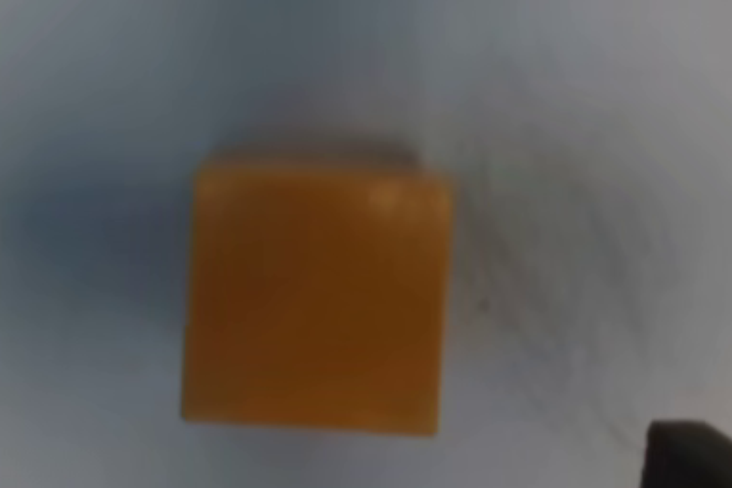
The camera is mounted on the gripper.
The image puts the orange cube at a depth of 19.3 cm.
Width-wise, the orange cube comes in at 4.3 cm.
